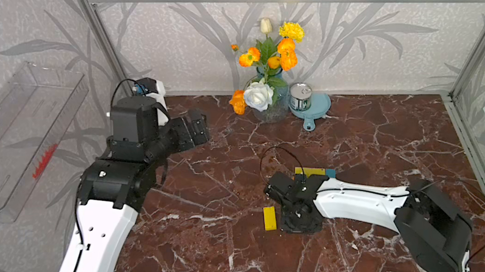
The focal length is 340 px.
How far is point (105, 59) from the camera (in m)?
1.10
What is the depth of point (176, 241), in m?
0.89
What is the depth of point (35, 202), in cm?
80.8
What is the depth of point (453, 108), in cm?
123.9
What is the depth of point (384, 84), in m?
1.26
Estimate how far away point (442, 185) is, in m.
1.00
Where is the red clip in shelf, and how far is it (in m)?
(45, 159), 0.668 m
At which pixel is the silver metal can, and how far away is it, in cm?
(300, 91), 116.3 cm
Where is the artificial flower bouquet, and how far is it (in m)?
(277, 51), 0.786 m
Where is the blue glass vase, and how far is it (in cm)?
(268, 77), 101.6 cm
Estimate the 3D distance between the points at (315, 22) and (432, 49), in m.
0.41
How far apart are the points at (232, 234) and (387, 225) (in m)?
0.48
